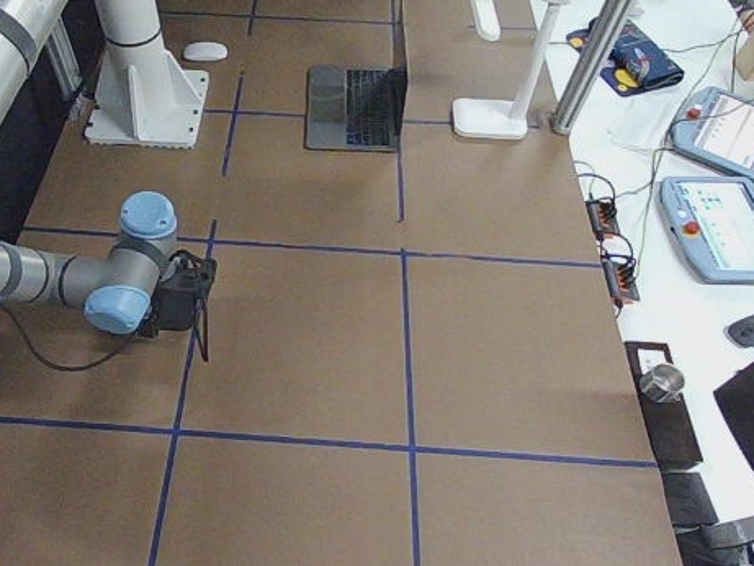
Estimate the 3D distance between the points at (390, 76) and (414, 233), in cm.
50.6
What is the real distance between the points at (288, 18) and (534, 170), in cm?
80.7
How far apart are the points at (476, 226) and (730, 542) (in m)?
0.696
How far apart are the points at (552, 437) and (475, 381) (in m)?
0.150
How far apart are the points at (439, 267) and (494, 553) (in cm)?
52.9
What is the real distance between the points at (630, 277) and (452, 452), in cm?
60.1
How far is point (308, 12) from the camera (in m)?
1.726
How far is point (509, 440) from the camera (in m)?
1.014
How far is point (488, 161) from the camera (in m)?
1.394
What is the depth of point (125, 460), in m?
0.997
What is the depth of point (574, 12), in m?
1.905
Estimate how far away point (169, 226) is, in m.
0.848
